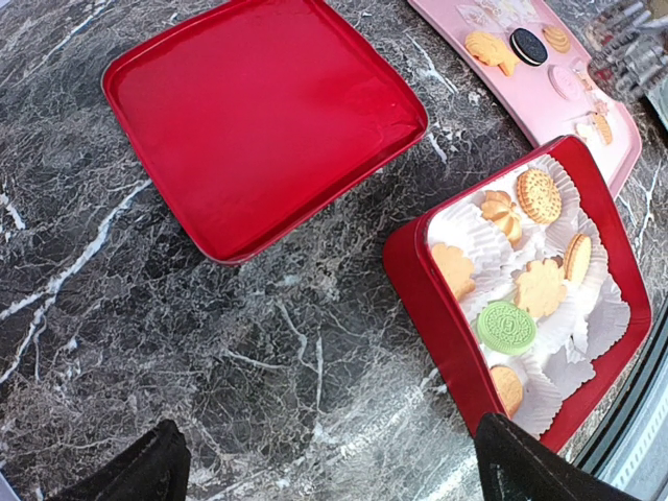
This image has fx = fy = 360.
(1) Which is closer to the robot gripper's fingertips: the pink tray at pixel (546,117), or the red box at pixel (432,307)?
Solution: the red box
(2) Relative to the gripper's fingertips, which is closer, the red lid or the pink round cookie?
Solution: the red lid
